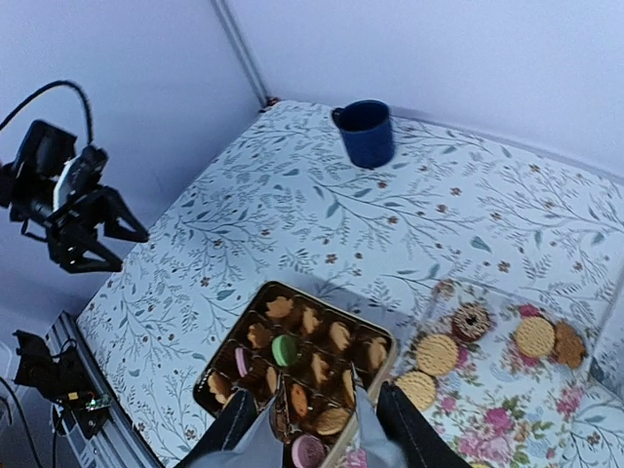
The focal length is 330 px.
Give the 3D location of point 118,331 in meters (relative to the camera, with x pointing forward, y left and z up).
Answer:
(0.501, 0.344, -0.175)

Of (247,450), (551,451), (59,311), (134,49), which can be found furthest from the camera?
(59,311)

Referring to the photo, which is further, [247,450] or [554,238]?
[554,238]

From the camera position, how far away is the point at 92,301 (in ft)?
1.868

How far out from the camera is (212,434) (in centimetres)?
6.7

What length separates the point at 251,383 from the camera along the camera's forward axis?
1.142 feet

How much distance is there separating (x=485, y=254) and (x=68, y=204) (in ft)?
1.667

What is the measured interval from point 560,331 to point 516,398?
90mm

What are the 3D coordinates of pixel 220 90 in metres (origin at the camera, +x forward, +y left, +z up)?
(0.734, 0.224, 0.342)

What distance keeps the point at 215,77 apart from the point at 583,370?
0.864 meters

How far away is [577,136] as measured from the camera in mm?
403

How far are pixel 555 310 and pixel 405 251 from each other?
0.701ft

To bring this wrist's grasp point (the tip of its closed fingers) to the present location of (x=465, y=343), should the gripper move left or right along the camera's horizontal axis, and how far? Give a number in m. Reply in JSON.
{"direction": "right", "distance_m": 0.169}

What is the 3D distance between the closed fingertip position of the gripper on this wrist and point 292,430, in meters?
0.259

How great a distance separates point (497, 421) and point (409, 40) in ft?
1.834

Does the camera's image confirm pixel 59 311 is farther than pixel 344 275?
Yes

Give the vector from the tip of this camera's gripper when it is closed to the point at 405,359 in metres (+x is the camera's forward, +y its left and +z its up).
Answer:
(0.247, -0.100, -0.089)

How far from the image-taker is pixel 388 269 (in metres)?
0.425

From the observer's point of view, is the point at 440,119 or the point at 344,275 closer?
the point at 344,275

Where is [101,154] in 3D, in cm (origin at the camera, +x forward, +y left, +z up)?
(29.8, 22.5, 8.2)

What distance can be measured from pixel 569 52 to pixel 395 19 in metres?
0.283

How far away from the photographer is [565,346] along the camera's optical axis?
0.908 ft

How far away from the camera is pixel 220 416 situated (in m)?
0.075

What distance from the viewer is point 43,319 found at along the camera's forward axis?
54.9 centimetres

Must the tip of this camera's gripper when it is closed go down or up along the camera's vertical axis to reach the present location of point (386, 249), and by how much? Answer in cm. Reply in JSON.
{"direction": "up", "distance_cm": 2.9}

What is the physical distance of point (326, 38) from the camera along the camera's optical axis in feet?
1.889

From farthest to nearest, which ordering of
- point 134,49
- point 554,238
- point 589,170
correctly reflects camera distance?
point 134,49
point 589,170
point 554,238
